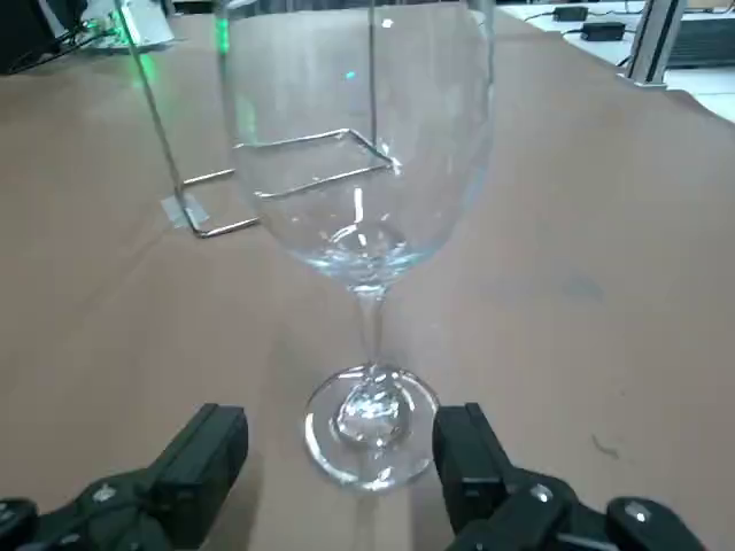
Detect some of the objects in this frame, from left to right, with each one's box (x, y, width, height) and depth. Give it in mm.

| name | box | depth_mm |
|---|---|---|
| black power adapter | [580, 22, 46, 19] | 1024 |
| black keyboard | [667, 18, 68, 51] | 795 |

